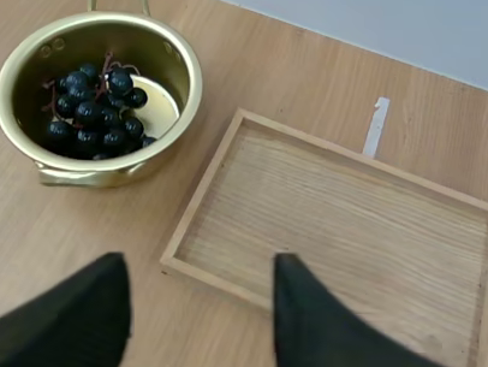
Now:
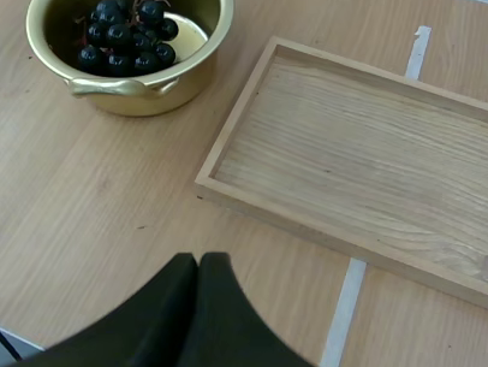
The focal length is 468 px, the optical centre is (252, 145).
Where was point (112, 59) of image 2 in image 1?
[81, 135]
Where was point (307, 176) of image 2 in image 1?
[267, 253]
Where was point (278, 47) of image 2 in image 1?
[244, 120]
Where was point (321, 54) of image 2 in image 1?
[285, 129]
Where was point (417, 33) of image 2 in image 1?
[377, 104]
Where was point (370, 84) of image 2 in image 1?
[331, 159]
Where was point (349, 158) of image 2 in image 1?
[308, 235]
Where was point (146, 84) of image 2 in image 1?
[114, 170]
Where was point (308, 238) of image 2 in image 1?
[267, 317]
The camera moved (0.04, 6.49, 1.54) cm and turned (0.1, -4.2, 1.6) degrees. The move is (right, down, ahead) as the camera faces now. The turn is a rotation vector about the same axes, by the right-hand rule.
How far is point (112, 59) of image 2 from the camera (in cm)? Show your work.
Same point in image 1: (81, 135)
Lens distortion: small
Without the rotation = (81, 135) rotated by (-0.1, 4.2, -1.6) degrees = (119, 140)
Shift in y = 140 - 59 = 81 px
Pixels from centre = 140 - 145 = -5 px
Depth = (focal length * move down - pixels from centre * move ahead) / shift = (468 * 6.49 - (-5) * 1.54) / 81 = (3037.32 - (-7.7)) / 81 = 3045.02 / 81 = 37.6 cm
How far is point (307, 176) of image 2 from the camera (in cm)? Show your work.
Same point in image 1: (267, 253)
Lens distortion: small
Without the rotation = (267, 253) rotated by (-0.1, 4.2, -1.6) degrees = (305, 253)
Shift in y = 253 - 176 = 77 px
Pixels from centre = 253 - 145 = 108 px
Depth = (focal length * move down - pixels from centre * move ahead) / shift = (468 * 6.49 - 108 * 1.54) / 77 = (3037.32 - 166.32) / 77 = 2871 / 77 = 37.3 cm
